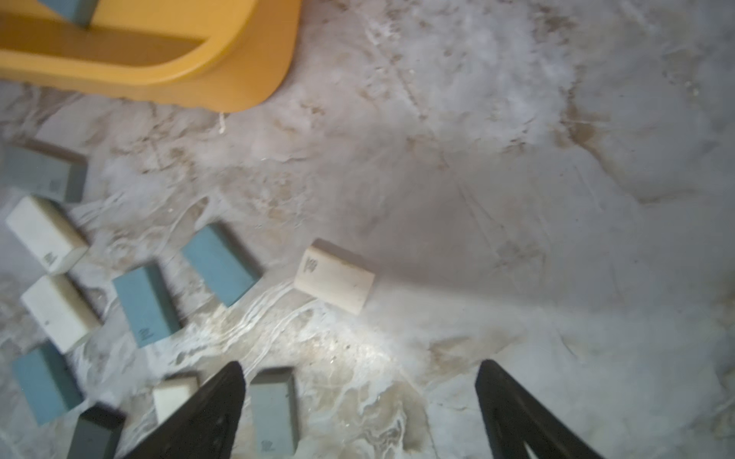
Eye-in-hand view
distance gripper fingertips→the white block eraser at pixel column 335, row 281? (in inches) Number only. 2.5
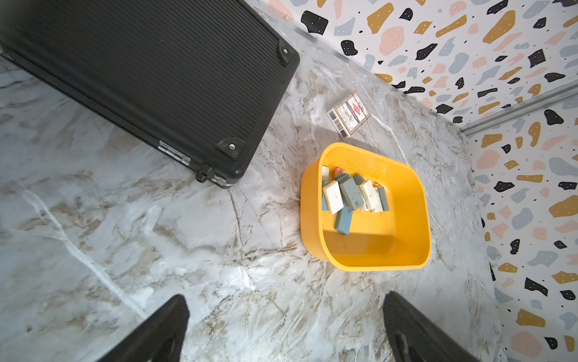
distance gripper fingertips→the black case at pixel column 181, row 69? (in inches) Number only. 8.8
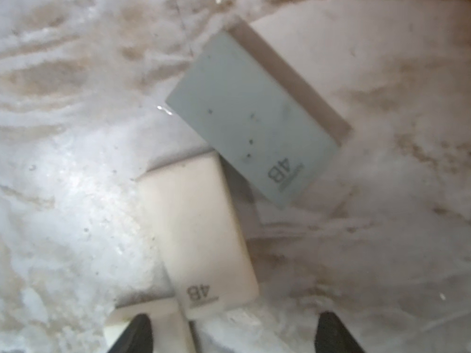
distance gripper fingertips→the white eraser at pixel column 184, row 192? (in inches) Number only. 1.7
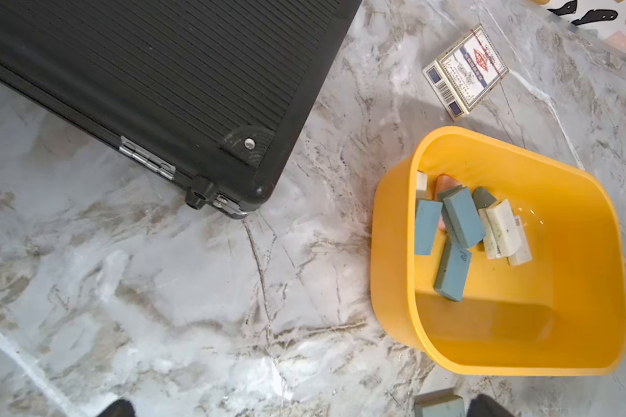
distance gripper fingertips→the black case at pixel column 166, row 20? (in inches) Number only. 7.6
